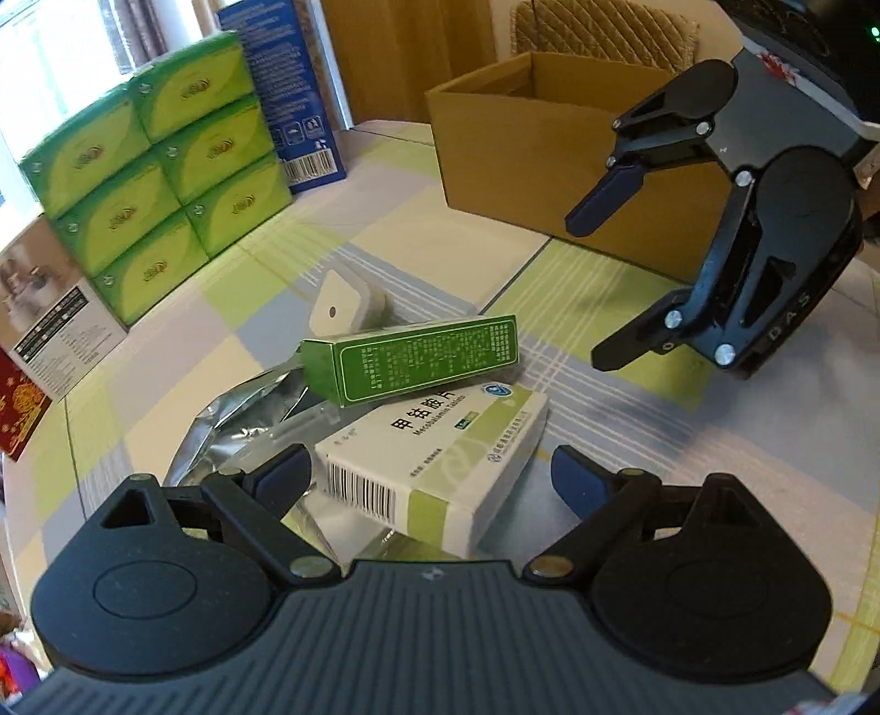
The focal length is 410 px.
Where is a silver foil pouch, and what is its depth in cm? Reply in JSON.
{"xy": [242, 418], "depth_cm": 22.3}
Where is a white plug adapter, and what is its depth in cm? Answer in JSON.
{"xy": [347, 303], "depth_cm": 26.8}
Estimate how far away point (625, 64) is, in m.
0.345
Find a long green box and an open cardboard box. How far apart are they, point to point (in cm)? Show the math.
Long green box: at (418, 358), depth ~ 20.5 cm
Open cardboard box: at (550, 160), depth ~ 29.4 cm
Gap across the image ~ 18.5 cm
Depth gap = 29.4 - 20.5 = 8.9 cm
Total distance = sqrt(gap across the image**2 + depth gap**2) = sqrt(18.5**2 + 8.9**2) = 20.5 cm
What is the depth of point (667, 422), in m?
0.223
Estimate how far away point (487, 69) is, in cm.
35.4
